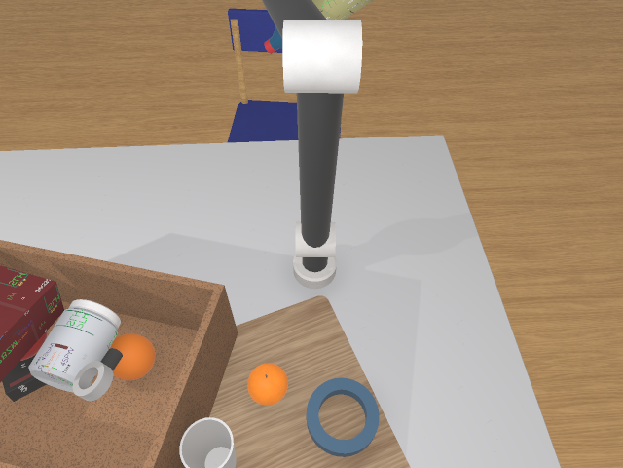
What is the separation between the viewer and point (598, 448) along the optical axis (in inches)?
60.91

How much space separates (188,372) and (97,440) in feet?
0.792

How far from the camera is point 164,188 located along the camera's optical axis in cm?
103.3

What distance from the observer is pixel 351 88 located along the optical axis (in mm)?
422

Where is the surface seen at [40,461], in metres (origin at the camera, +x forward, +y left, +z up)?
(0.690, 0.411, -0.345)

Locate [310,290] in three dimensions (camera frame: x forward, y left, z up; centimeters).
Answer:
(87.7, 0.3, -10.8)

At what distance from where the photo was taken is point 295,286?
2.893 ft

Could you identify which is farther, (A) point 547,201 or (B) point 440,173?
(A) point 547,201

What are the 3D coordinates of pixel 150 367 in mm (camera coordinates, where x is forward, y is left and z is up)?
(745, 264, -217)

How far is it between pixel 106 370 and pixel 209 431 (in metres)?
0.169

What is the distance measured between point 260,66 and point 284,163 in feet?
6.622

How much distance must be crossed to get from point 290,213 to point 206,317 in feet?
1.283

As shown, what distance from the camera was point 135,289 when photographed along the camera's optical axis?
739 millimetres

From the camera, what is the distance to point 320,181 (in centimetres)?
59.0

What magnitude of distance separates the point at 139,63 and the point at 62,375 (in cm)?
269.2

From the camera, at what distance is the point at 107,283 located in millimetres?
745

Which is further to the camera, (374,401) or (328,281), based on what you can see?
(328,281)

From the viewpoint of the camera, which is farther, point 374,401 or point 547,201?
point 547,201

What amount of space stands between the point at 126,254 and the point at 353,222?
0.475m

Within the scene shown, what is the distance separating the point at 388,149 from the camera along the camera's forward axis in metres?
1.116

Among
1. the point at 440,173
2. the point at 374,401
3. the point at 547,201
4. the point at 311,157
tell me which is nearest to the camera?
the point at 311,157

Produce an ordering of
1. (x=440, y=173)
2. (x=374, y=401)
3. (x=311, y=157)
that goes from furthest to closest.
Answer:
(x=440, y=173) > (x=374, y=401) > (x=311, y=157)

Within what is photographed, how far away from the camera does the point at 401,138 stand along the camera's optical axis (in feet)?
3.738
